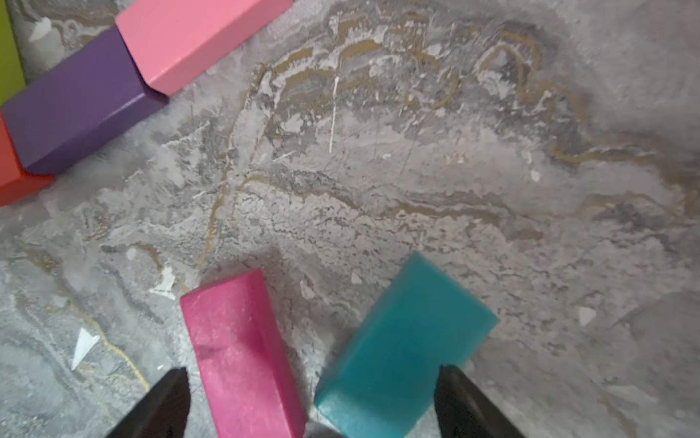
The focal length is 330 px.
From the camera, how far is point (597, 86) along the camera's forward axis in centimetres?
11.7

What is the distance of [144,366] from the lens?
0.14m

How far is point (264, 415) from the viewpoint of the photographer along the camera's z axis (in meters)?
0.12

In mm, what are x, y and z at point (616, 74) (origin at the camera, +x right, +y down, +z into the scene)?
(87, -45, 116)

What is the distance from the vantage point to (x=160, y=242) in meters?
0.13

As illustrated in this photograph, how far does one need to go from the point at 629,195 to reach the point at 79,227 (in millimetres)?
210

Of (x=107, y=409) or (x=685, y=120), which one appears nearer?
(x=685, y=120)

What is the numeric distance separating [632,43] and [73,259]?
22.5cm

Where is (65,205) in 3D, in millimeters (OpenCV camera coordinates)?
(-126, -6, 134)

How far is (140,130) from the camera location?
129mm

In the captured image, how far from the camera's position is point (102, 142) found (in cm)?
12.7

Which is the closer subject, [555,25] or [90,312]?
[555,25]

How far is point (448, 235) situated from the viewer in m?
0.12

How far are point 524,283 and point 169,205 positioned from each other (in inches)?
5.40

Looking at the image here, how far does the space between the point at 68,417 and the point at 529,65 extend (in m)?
0.23

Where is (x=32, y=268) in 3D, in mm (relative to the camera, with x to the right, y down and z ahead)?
(-144, 21, 137)

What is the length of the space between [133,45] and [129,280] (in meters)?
0.09

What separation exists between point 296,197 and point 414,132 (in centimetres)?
4.9

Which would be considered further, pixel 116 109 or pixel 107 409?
pixel 107 409

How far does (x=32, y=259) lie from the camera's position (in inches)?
5.38

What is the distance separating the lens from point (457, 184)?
12.2 centimetres
